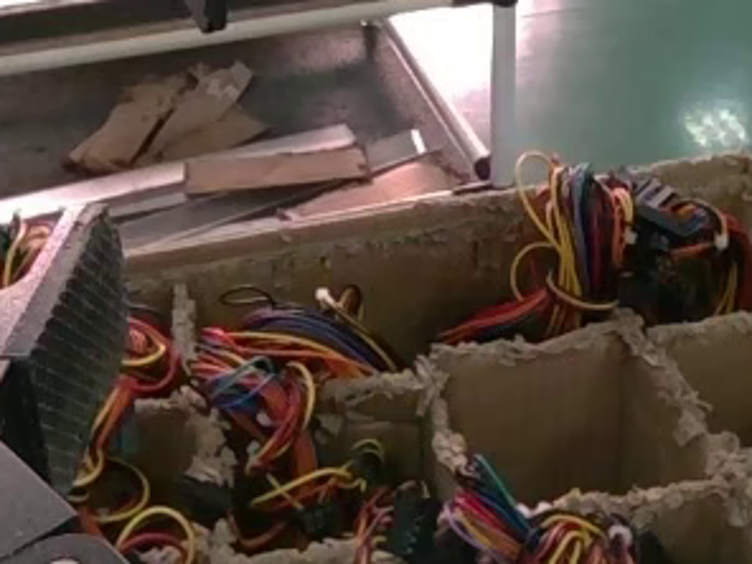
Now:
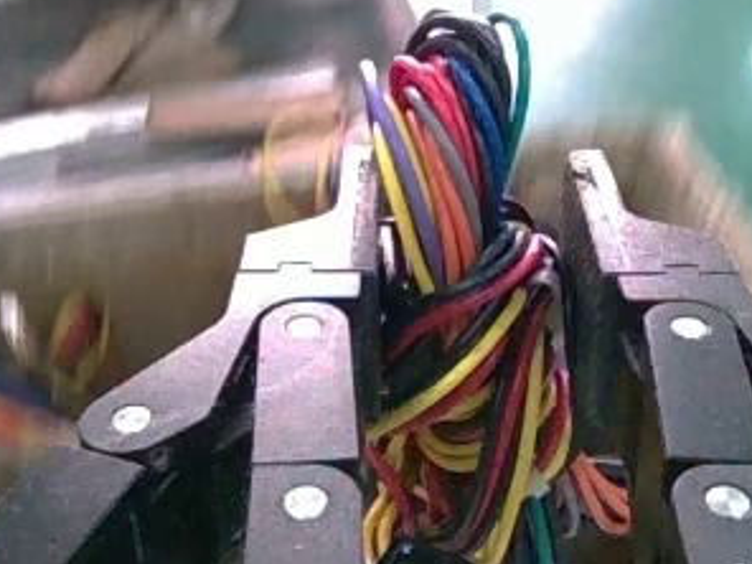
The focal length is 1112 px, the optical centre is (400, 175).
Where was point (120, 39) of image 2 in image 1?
[146, 109]
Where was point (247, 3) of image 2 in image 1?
[258, 76]
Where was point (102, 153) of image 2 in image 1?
[144, 210]
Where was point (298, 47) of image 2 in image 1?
[310, 113]
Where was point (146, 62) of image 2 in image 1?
[171, 129]
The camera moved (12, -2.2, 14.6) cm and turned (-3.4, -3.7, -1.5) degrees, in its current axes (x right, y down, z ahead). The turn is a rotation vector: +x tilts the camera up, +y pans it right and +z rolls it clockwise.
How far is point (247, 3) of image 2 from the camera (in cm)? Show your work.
Match in image 1: (258, 76)
Lens distortion: small
Without the rotation = (258, 76) rotated by (3.4, 3.7, 1.5) degrees = (333, 7)
Shift in x = 333 - 247 = 86 px
Pixels from centre = 333 - 400 = -67 px
Depth = (focal length × move right - pixels from centre × move ahead) / shift = (1112 × 12 - (-67) × 14.6) / 86 = (13344 - (-978.2)) / 86 = 14322.2 / 86 = 166.5 cm
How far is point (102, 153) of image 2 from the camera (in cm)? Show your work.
Match in image 1: (144, 210)
Lens distortion: small
Without the rotation = (144, 210) rotated by (3.4, 3.7, 1.5) degrees = (219, 138)
Shift in x = 219 - 102 = 117 px
Pixels from centre = 219 - 400 = -181 px
Depth = (focal length × move right - pixels from centre × move ahead) / shift = (1112 × 12 - (-181) × 14.6) / 117 = (13344 - (-2642.6)) / 117 = 15986.6 / 117 = 136.6 cm
